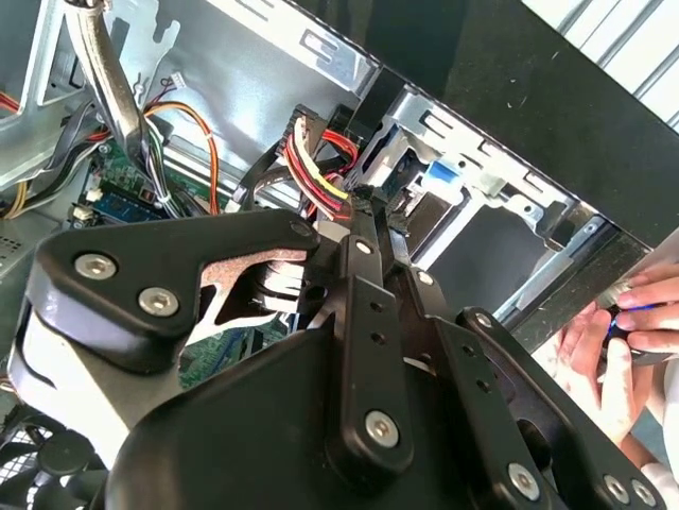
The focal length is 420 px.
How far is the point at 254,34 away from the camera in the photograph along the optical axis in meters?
0.280

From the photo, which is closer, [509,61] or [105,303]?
[105,303]

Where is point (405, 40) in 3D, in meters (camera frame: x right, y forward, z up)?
(0.021, 0.127, 0.064)

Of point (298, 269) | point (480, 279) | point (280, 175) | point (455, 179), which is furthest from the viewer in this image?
point (280, 175)

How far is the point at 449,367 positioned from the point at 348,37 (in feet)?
0.324

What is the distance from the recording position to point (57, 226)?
1.108 feet

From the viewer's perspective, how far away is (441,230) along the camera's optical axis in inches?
7.29

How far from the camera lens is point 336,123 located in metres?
0.271

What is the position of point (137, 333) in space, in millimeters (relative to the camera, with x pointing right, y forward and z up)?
(-31, 65, -12)

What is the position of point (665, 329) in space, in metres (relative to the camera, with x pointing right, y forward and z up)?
(0.274, 0.347, -0.064)

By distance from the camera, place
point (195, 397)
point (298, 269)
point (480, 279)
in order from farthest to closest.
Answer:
1. point (480, 279)
2. point (298, 269)
3. point (195, 397)

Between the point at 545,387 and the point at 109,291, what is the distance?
0.314 feet

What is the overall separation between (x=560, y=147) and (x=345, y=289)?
100 millimetres

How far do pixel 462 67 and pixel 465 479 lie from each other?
0.115 meters

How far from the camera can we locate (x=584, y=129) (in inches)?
5.54

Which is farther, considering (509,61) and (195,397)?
(509,61)

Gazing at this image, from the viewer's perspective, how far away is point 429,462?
70 millimetres

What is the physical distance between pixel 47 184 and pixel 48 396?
0.302m

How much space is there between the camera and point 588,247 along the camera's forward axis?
6.71 inches

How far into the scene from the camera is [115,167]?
310mm

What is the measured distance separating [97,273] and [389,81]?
4.19 inches

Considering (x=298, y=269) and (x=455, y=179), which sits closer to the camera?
(x=298, y=269)

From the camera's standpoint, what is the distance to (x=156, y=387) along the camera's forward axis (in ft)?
0.222
